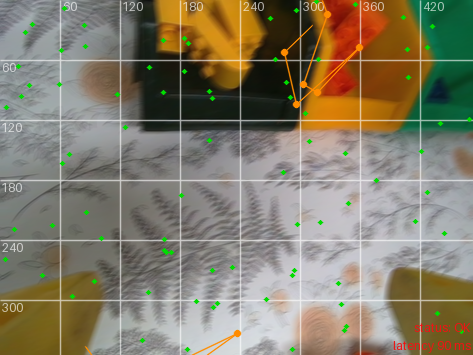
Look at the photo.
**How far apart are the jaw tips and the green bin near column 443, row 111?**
30.5 cm

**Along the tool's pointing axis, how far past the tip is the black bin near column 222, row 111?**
13.0 cm

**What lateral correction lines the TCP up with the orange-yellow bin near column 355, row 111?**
right by 9.7 cm

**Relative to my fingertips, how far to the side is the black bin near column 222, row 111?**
left by 1.4 cm

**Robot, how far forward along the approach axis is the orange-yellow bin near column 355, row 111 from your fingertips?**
17.7 cm

